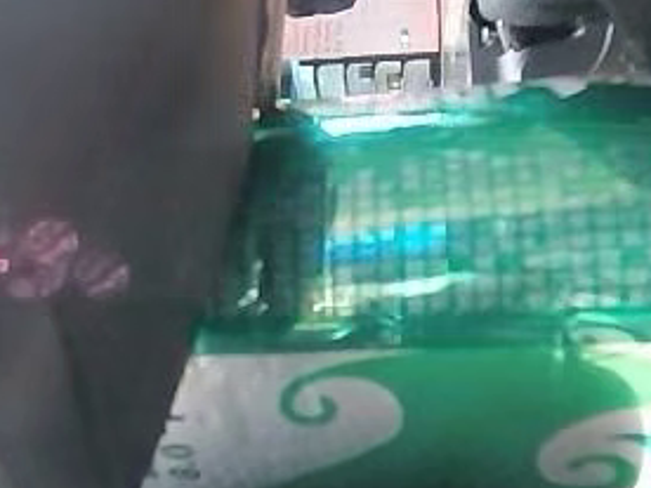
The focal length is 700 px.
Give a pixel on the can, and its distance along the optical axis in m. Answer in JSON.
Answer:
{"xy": [621, 293], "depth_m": 0.077}

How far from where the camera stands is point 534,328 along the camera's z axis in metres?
0.075

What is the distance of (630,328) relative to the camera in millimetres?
77

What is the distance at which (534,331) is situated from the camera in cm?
7.5

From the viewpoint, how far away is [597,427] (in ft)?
0.259

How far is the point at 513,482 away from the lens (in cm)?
8.0

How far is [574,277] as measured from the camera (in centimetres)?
7.7
